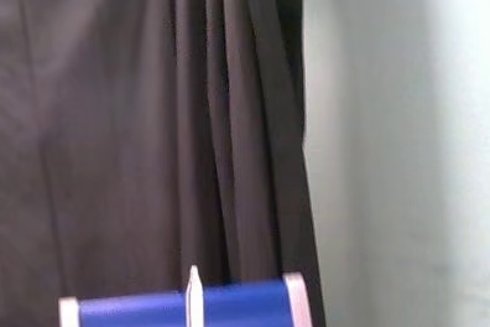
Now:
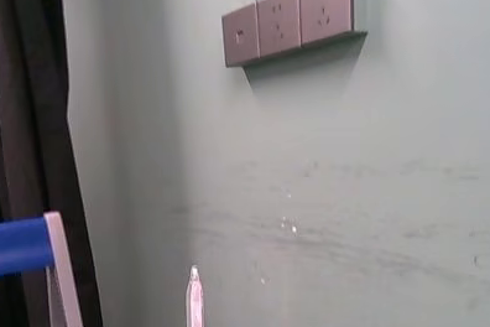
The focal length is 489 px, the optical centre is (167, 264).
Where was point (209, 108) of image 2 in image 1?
out of view
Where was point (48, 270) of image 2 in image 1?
out of view
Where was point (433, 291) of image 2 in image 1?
out of view
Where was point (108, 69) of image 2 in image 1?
[350, 108]
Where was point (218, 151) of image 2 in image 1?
out of view
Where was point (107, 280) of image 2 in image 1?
out of view
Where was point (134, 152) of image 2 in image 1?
[378, 199]
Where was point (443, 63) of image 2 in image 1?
out of view
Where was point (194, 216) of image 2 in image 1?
[460, 277]
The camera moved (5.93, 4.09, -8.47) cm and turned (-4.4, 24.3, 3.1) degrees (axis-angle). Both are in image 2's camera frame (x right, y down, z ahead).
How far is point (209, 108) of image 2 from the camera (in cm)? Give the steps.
Same point in image 1: out of view, so can't triangulate
Depth: about 97.6 cm
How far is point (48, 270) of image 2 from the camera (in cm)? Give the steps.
Same point in image 1: out of view, so can't triangulate
Depth: about 73.9 cm
